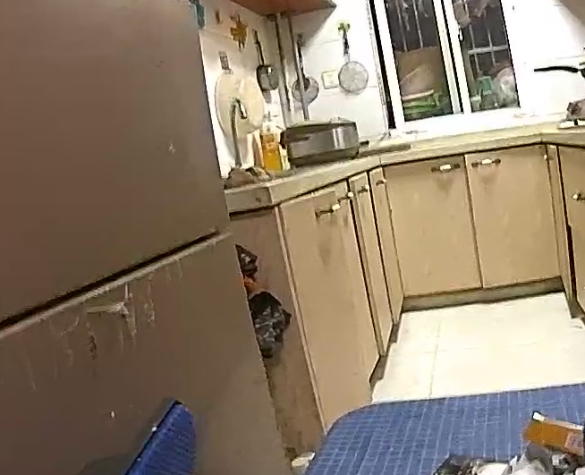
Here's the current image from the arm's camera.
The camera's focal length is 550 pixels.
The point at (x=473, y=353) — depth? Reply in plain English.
The depth is 6.7 ft.
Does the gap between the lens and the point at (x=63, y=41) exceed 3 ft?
no
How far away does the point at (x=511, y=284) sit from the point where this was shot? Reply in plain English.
8.4 ft or so.
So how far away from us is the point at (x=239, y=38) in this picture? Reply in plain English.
I'd say 8.5 ft.
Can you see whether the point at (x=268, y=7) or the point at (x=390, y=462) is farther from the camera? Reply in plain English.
It would be the point at (x=268, y=7).
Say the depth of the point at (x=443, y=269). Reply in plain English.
Depth: 8.8 ft.
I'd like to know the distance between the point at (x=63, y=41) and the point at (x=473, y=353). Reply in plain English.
6.4 ft
